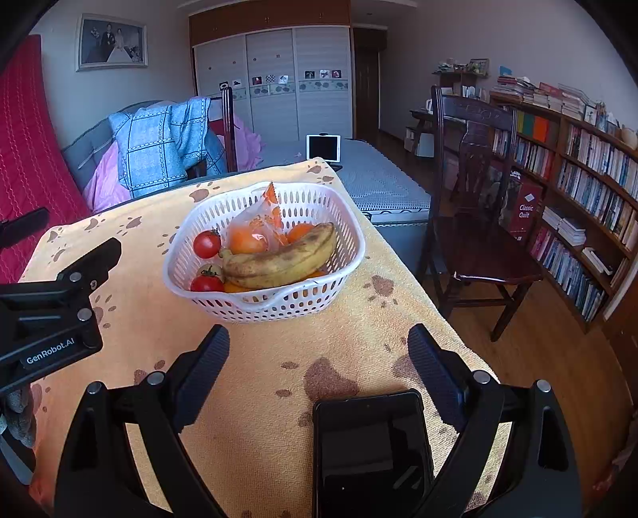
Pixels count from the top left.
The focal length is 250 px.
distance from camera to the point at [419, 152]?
The point at [419, 152] sits about 281 centimetres away.
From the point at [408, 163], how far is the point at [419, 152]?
roughly 25 centimetres
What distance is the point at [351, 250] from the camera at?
Its depth is about 20 centimetres.
